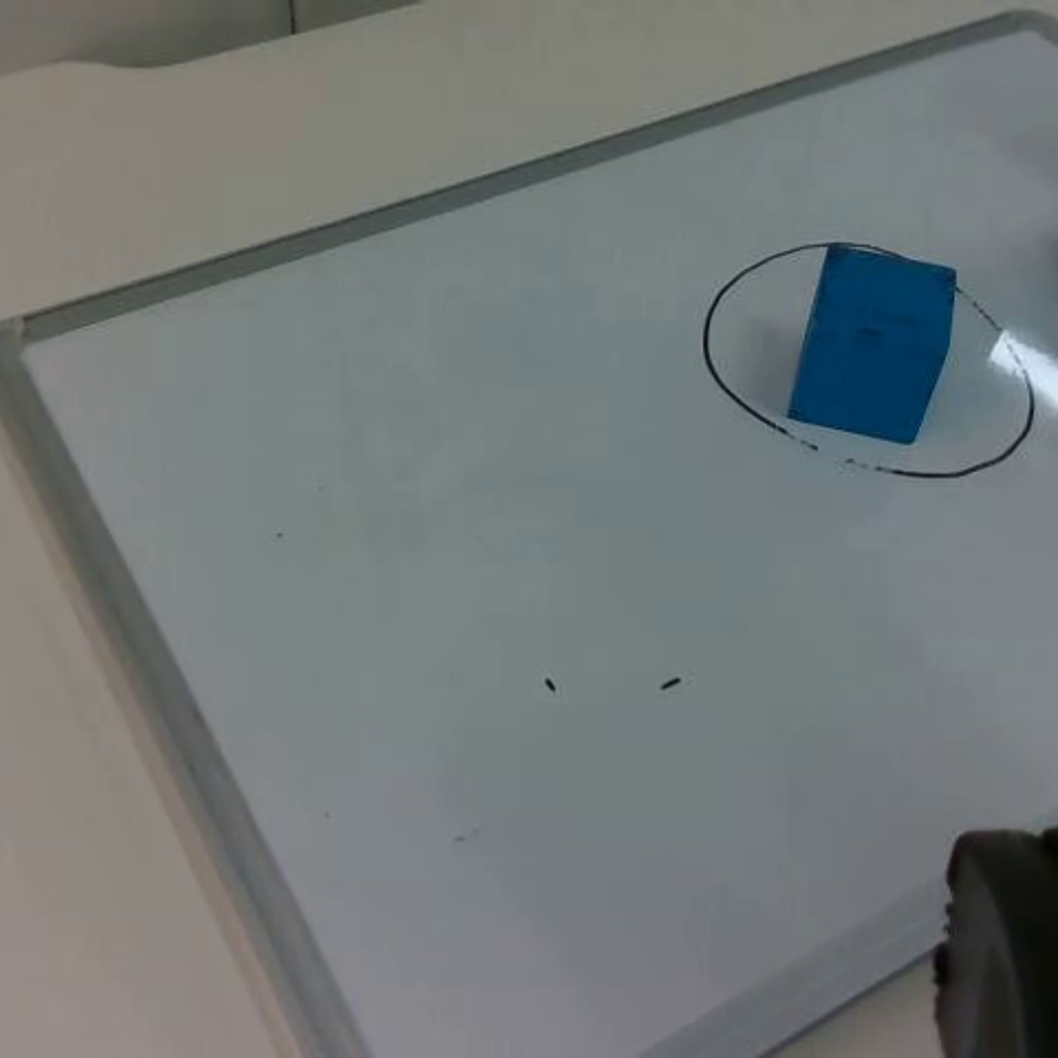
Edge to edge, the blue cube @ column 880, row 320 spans 4.9 centimeters.
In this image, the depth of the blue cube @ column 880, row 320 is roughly 49.8 centimeters.
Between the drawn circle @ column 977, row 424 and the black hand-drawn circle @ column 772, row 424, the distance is 8.2 centimeters.
